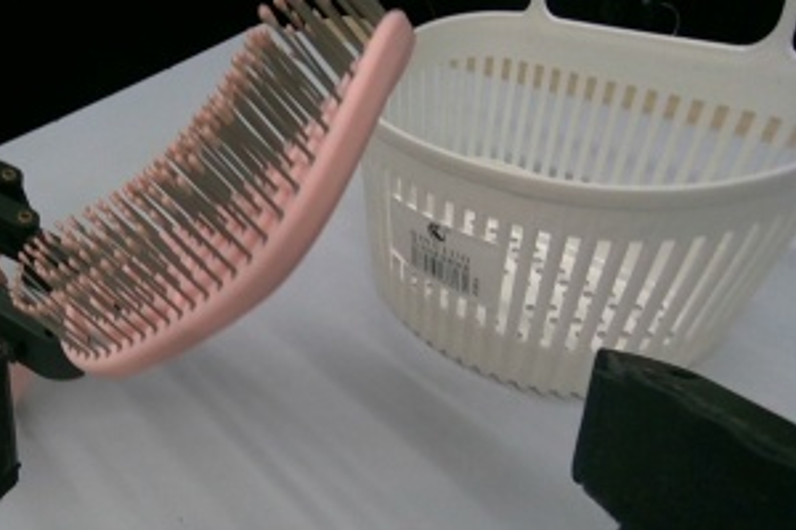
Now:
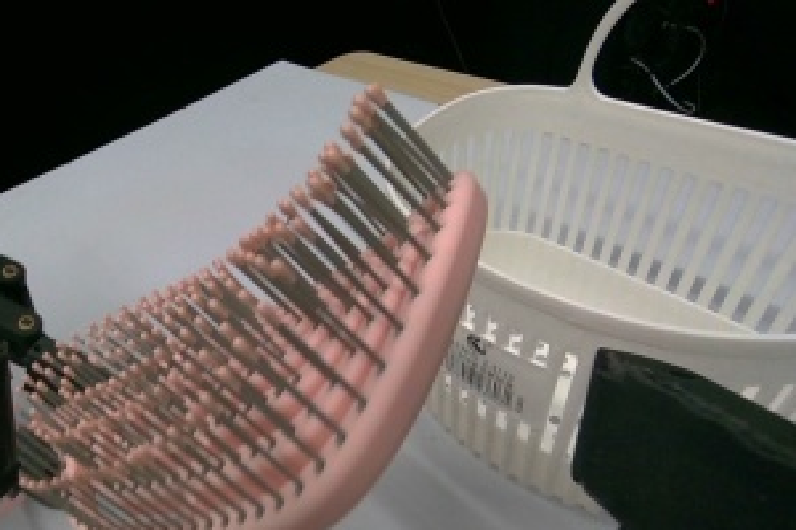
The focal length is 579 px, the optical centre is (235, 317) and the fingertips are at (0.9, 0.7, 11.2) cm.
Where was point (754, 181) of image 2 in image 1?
[688, 86]
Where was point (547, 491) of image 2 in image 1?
[504, 377]
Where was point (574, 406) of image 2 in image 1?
[521, 281]
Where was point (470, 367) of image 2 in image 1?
[432, 257]
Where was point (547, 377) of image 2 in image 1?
[498, 252]
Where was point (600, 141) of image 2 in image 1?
[554, 62]
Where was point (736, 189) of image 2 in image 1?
[673, 96]
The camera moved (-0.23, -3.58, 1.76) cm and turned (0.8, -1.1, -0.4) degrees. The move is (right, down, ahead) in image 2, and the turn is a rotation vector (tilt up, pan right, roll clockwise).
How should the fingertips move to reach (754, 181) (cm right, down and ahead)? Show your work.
Match in image 1: (688, 86)
Lens distortion: small
With the camera's turn undone = (688, 86) rotated by (-0.8, 1.1, 0.4) degrees = (705, 95)
Disparity in y = 95 - 181 = -86 px
Pixels from centre = 95 - 317 = -222 px
Depth = (focal length * move down - pixels from centre * move ahead) / disparity = (579 * (-3.58) - (-222) * 1.76) / (-86) = (-2072.82 - (-390.72)) / (-86) = -1682.1 / (-86) = 19.6 cm
Right of the camera ~ 17.8 cm
Down from the camera ~ -4.6 cm
Offset = (right, down, depth) - fingertips = (17.8, -4.6, 19.6) - (0.9, 0.7, 11.2) = (16.9, -5.3, 8.4) cm
Between the fingers? no
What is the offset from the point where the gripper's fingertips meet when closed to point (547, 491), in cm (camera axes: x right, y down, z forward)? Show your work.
Match in image 1: (504, 377)
Lens distortion: small
With the camera's turn undone = (504, 377) rotated by (-0.8, 1.1, 0.4) degrees = (518, 388)
Disparity in y = 388 - 491 = -103 px
Pixels from centre = 388 - 317 = 71 px
Depth = (focal length * move down - pixels from centre * move ahead) / disparity = (579 * (-3.58) - 71 * 1.76) / (-103) = (-2072.82 - 124.96) / (-103) = -2197.78 / (-103) = 21.3 cm
Right of the camera ~ 11.6 cm
Down from the camera ~ 6.5 cm
Offset = (right, down, depth) - fingertips = (11.6, 6.5, 21.3) - (0.9, 0.7, 11.2) = (10.7, 5.8, 10.1) cm
Between the fingers? no
